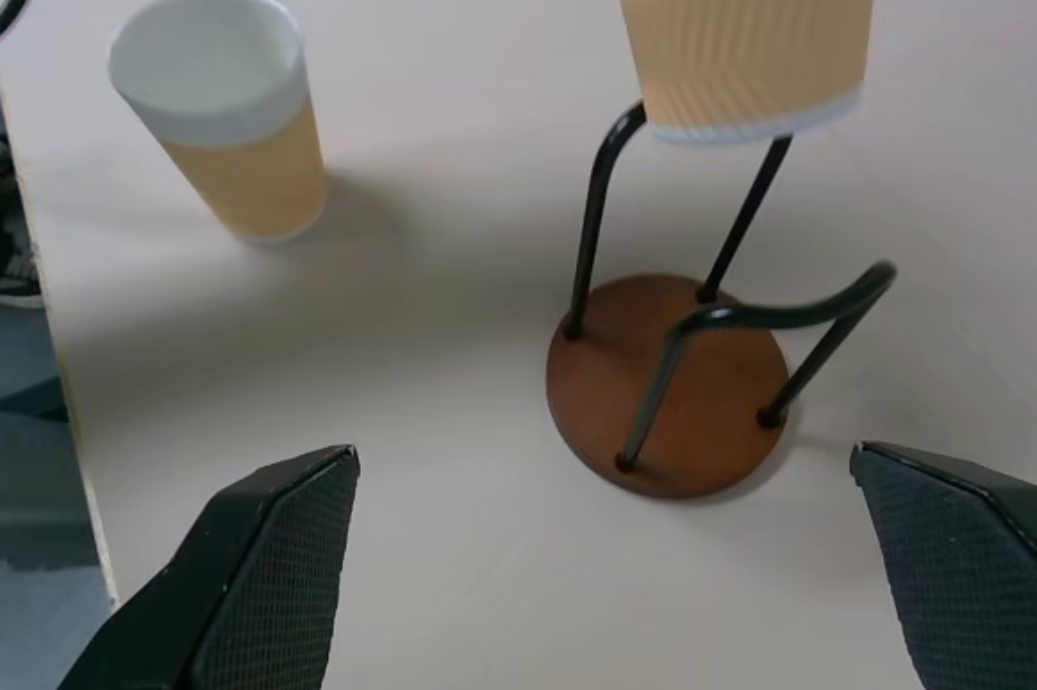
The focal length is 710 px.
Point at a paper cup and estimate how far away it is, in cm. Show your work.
Location: (209, 68)
Opposite edges: (173, 159), (302, 57)
Size in the image = √((302 - 173)² + (159 - 57)²) = 164 px
Real size ≈ 6.6 cm
Depth = focal length × real size / size in the image = 710 × 6.6 / 164 = 28.6 cm
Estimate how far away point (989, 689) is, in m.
0.072
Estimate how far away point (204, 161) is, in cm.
27.8
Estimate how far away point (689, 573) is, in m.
0.276
